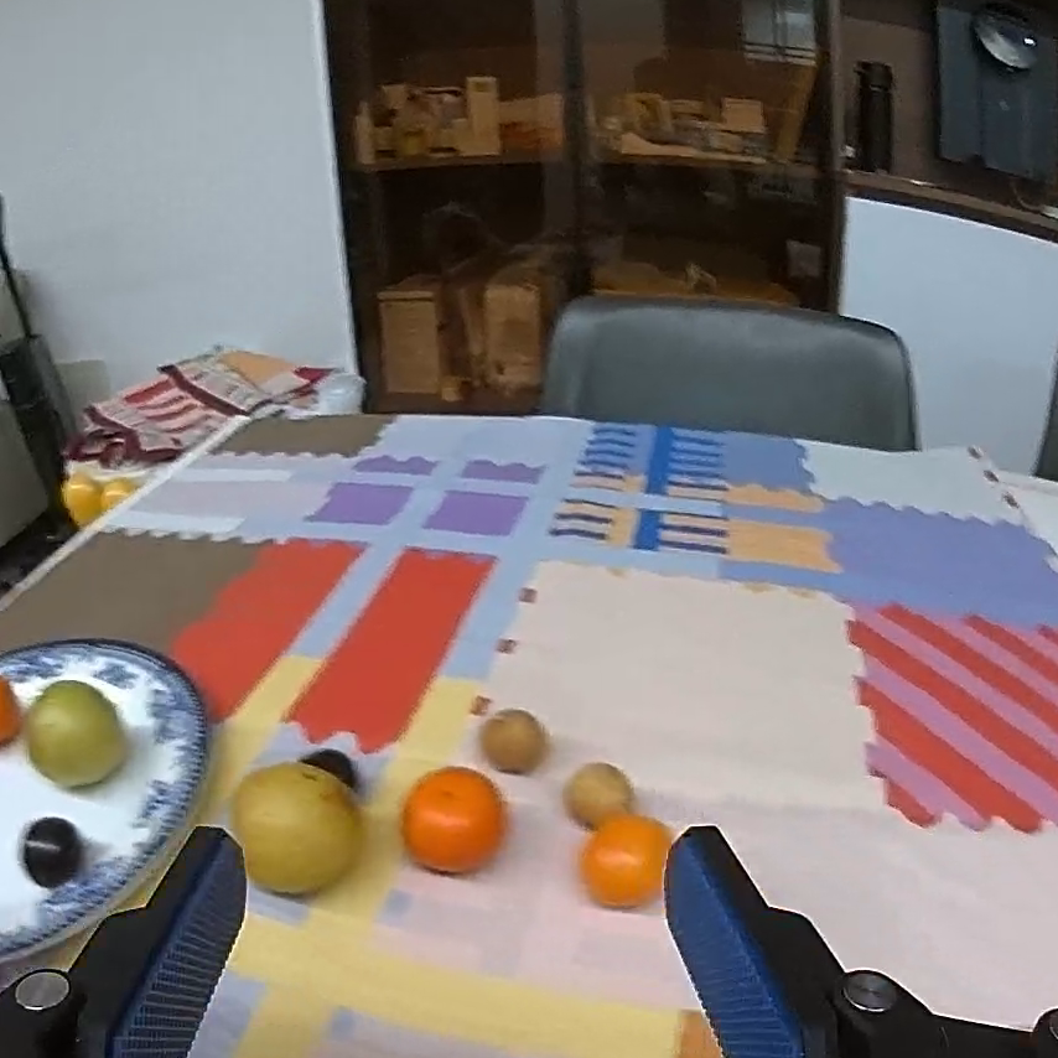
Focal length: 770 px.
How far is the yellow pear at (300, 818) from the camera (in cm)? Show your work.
True size ≈ 4.7 cm
Edge pixels: (282, 763), (325, 889)
Size in the image = √((325 − 282)² + (889 − 763)²) = 133 px
Depth = focal length × true size ÷ size in the image = 770 × 4.7 ÷ 133 = 27.2 cm
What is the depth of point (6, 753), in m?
0.338
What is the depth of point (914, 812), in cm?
27.8
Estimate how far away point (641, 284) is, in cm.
118.1
